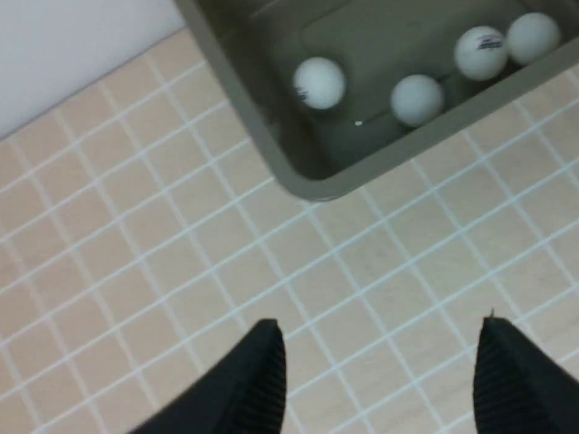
[INFO] the ball seen at (x=320, y=80) width estimate: 3.9 cm
